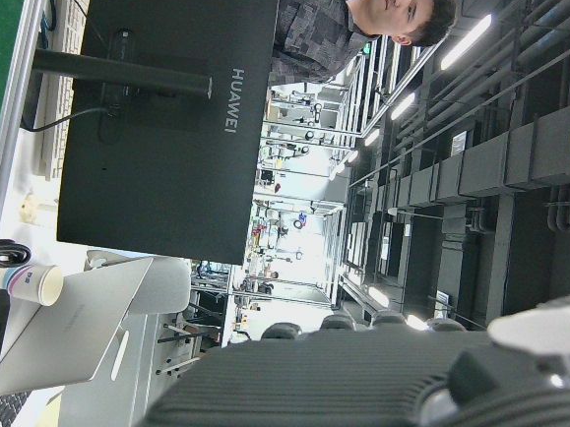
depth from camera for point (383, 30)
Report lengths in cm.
125.7 centimeters.
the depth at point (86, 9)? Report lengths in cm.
87.0 centimeters.
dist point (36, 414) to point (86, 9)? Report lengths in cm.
82.4 centimeters.
